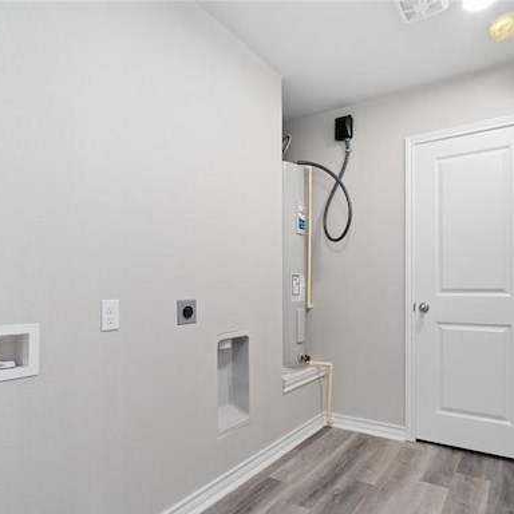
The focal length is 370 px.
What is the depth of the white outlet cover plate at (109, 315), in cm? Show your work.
Endpoints: (110, 299), (110, 331)
Actual span ~ 12.6 cm
Span in pixels = 331 - 299 = 32 px
Distance from the camera = focal length * actual span / span in pixels = 370 * 12.6 / 32 = 145.7 cm
